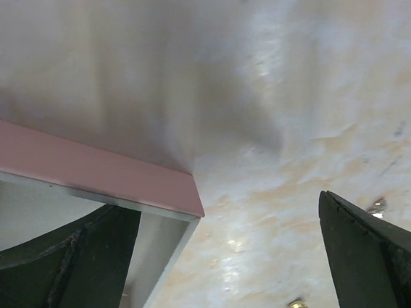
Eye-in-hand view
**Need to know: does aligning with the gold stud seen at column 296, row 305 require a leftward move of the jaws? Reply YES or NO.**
NO

